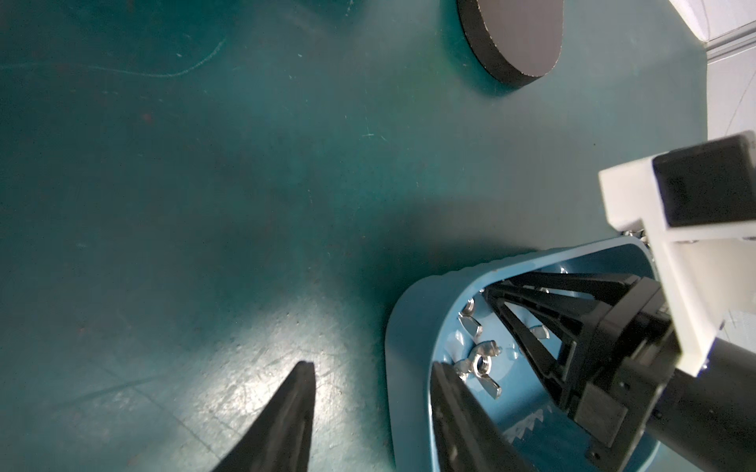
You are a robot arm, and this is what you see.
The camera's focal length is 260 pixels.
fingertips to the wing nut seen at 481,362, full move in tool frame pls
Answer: right by 8.2 centimeters, down by 9.1 centimeters, forward by 7.7 centimeters
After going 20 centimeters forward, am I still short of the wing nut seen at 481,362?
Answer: no
